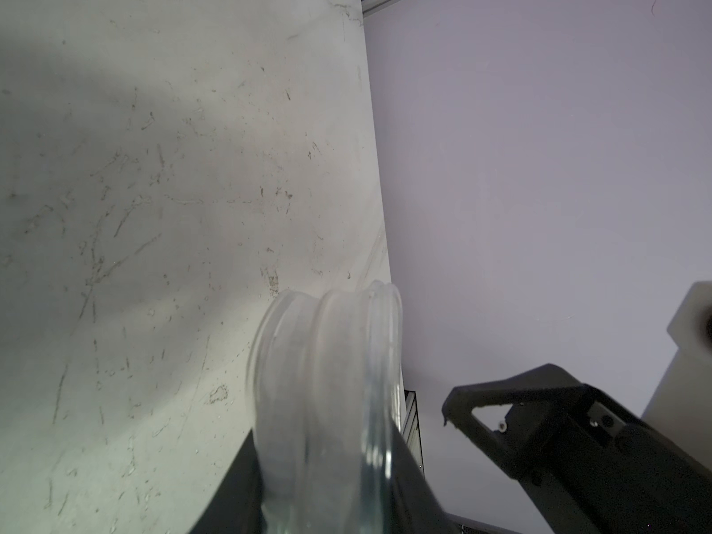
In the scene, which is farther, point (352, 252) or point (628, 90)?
point (628, 90)

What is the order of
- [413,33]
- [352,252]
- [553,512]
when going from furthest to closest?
1. [413,33]
2. [352,252]
3. [553,512]

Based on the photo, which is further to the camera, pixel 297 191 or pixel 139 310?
pixel 297 191

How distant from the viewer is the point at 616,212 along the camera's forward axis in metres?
0.498

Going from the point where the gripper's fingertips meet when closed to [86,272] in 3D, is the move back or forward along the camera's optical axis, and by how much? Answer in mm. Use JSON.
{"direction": "forward", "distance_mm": 21}

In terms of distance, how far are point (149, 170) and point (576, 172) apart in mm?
582

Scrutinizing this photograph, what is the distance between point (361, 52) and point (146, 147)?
45.1 centimetres

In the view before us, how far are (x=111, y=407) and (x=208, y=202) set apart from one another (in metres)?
0.113

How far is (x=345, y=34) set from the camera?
422mm

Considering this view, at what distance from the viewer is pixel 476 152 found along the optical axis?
545mm

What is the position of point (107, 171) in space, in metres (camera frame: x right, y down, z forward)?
(-0.114, -0.041, 0.126)

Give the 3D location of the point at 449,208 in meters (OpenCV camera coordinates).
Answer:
(0.169, -0.103, 0.577)

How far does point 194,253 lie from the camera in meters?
0.168

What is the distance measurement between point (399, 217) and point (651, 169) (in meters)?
0.365

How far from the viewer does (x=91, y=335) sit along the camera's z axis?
0.117 meters

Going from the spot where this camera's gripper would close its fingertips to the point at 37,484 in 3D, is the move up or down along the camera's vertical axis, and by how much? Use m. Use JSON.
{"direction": "down", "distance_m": 0.025}

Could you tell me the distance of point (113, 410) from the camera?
12.3cm

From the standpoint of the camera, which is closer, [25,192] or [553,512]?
[25,192]

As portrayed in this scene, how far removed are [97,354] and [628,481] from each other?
0.822ft

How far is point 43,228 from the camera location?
10.3 cm

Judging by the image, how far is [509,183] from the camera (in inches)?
21.16

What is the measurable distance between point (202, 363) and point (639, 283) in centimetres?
62.1

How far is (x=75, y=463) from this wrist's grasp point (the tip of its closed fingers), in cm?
10.5

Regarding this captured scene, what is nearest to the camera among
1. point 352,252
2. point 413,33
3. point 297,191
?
point 297,191

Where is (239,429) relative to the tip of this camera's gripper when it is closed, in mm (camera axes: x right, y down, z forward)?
(-68, 50, 97)

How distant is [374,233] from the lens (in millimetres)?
489

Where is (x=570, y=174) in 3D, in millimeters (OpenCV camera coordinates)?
(333, -136, 507)
